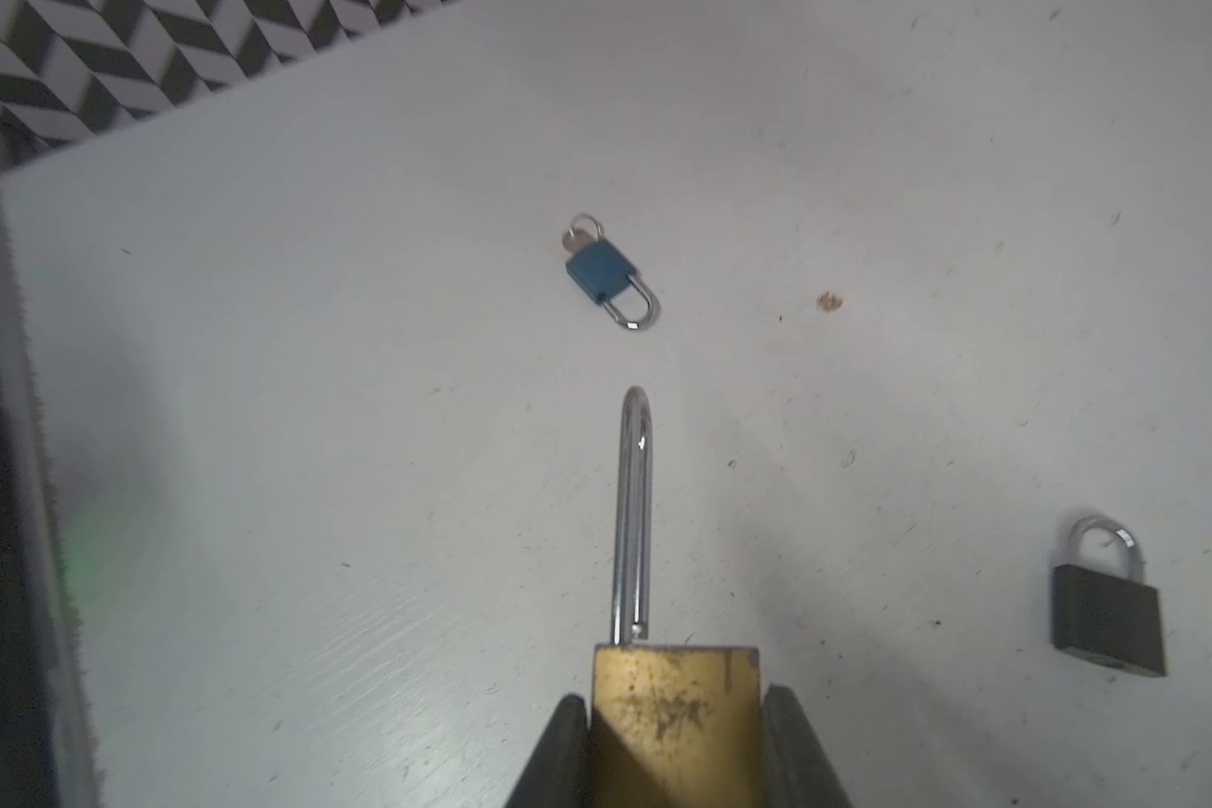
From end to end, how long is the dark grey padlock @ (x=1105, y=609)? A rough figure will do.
6 cm
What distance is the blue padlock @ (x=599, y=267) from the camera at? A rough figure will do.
25 cm
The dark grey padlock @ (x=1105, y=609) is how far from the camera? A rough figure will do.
18 cm
